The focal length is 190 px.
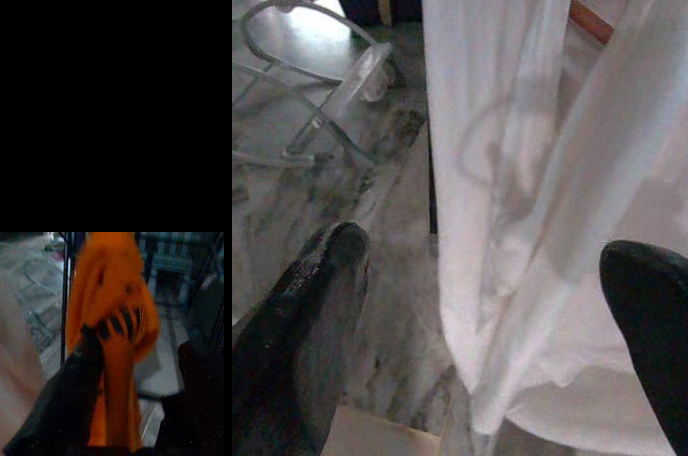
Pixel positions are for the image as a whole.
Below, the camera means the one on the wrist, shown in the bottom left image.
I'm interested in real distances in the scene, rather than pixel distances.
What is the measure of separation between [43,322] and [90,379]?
111.1 centimetres

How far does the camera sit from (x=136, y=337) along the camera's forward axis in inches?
3.51

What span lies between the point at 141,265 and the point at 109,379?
59 millimetres

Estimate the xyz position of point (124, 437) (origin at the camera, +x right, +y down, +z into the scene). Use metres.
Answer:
(0.006, 0.045, 0.092)

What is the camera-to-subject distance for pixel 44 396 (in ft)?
0.210

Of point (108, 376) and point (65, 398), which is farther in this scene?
point (108, 376)

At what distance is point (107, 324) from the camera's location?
8.1 centimetres

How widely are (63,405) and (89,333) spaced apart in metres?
0.036

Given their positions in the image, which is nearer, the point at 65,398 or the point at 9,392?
the point at 65,398

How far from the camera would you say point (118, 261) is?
0.081 metres

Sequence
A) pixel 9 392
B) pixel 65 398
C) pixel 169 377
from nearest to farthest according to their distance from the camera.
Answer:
pixel 65 398
pixel 9 392
pixel 169 377

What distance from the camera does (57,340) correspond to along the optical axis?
3.438ft

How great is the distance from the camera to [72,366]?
7.1cm

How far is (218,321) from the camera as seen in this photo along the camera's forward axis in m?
0.579

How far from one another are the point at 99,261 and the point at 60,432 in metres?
0.068

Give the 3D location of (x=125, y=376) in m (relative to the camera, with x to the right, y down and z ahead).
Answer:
(0.006, 0.015, 0.087)

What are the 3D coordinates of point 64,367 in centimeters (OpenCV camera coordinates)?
(-1.7, 0.9, 7.1)

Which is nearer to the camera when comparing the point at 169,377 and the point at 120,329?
the point at 120,329

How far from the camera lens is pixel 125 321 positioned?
0.081 meters

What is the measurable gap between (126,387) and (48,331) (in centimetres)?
103.8

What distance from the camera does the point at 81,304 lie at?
9.5 cm

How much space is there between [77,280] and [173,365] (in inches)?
33.90

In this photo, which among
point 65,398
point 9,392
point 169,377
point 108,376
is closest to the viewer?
point 65,398
